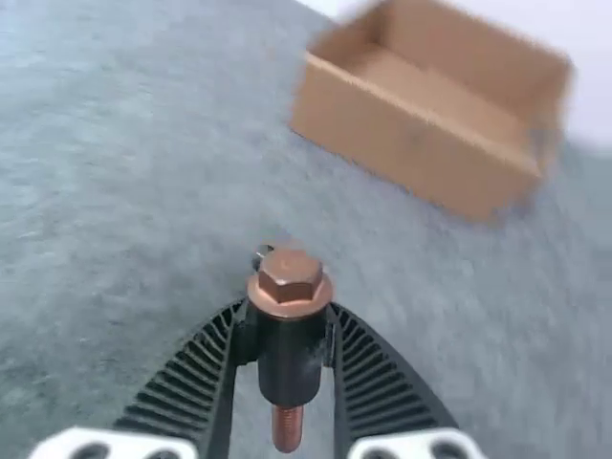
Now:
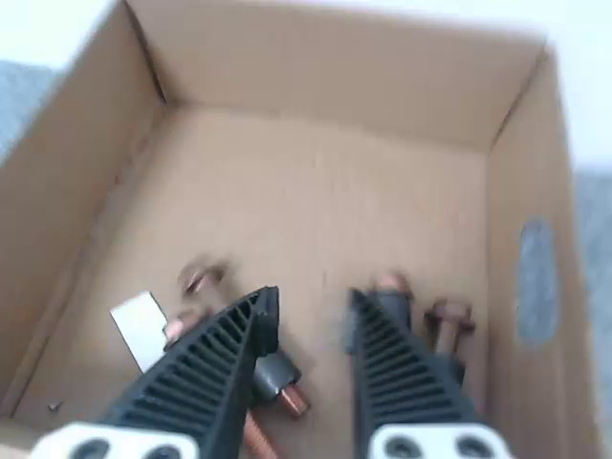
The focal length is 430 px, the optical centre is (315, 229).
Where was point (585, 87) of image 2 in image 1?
[588, 82]
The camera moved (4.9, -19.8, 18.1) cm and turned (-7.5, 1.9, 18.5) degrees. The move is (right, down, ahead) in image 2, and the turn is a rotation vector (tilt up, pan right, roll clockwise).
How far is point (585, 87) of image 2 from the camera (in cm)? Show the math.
In image 1: (588, 82)
Lens distortion: small
Corrected for the turn = (588, 82) rotated by (7.5, -1.9, -18.5) degrees = (514, -63)
Disparity in y = -63 - 87 = -150 px
Pixels from centre = -63 - 229 = -292 px
Depth = (focal length × move down - pixels from centre × move ahead) / disparity = (430 × (-19.8) - (-292) × 18.1) / (-150) = (-8514 - (-5285.2)) / (-150) = -3228.8 / (-150) = 21.5 cm
